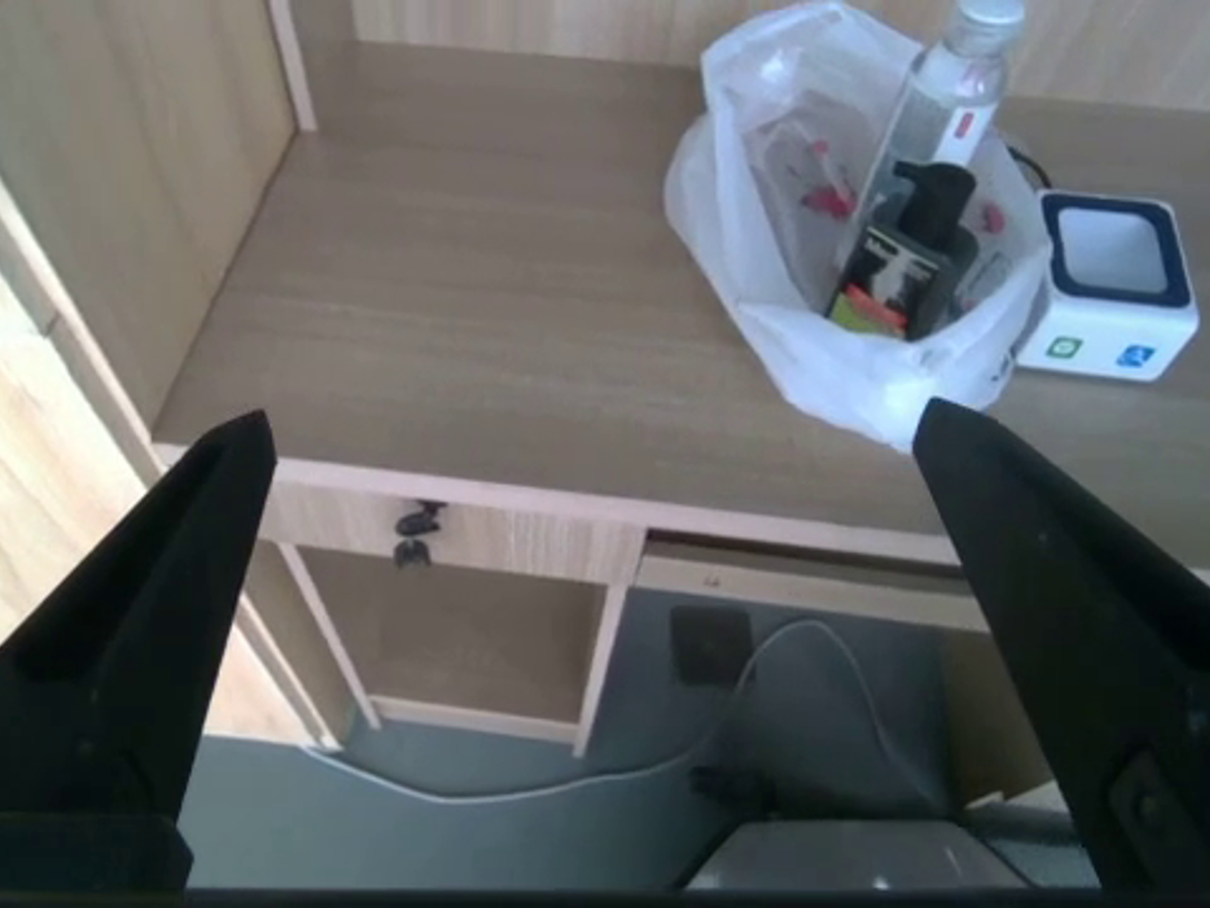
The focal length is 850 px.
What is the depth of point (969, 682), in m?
1.032
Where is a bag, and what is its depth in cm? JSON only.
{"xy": [802, 71], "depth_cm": 60.1}
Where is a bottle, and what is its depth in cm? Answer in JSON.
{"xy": [913, 250], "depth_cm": 46.9}
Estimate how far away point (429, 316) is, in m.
0.557
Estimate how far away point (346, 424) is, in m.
0.504
